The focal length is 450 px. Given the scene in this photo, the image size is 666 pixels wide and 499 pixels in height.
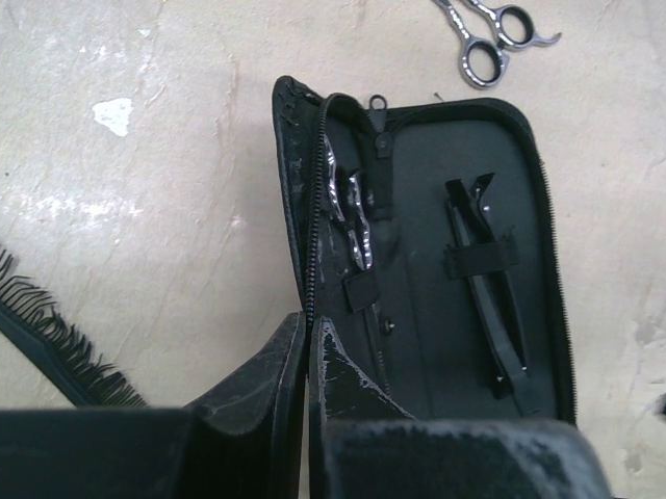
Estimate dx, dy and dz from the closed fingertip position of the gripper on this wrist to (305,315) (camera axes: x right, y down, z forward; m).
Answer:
(-0.001, -0.005, -0.008)

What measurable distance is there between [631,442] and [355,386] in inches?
10.94

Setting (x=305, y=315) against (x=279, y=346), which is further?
(x=305, y=315)

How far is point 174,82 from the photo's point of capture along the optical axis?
21.0 centimetres

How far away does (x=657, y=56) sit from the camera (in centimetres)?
28.9

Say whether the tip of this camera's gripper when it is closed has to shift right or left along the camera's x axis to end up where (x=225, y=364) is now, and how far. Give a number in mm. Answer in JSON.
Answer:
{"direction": "left", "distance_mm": 44}

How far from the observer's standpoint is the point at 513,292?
0.805ft

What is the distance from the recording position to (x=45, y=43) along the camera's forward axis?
19.6cm

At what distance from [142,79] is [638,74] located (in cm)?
29.6

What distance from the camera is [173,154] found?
0.685 feet

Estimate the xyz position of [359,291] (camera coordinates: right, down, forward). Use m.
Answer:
(0.014, 0.022, 0.233)

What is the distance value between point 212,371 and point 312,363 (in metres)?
0.125

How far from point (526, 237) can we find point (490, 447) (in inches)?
9.56

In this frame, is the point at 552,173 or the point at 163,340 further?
the point at 552,173

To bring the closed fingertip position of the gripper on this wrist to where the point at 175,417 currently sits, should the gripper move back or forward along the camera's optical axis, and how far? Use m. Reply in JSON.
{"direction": "back", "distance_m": 0.113}

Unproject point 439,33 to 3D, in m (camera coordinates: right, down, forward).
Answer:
(0.059, -0.119, 0.247)

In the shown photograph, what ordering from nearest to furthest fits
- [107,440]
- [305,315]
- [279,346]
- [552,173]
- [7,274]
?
[107,440] → [279,346] → [305,315] → [7,274] → [552,173]

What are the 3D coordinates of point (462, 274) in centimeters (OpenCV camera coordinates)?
(7.0, 1.4, 24.0)

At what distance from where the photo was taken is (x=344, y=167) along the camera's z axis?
0.234 meters

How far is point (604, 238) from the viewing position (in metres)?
0.273

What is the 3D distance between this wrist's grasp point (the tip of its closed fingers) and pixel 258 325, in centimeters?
7.5

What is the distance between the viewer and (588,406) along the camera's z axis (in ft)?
0.876

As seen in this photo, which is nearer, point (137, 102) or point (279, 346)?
point (279, 346)

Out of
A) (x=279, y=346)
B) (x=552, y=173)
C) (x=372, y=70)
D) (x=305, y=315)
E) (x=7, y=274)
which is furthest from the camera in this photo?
(x=552, y=173)

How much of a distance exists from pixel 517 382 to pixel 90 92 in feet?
0.850

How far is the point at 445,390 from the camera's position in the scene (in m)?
0.240

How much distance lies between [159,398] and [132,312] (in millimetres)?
42
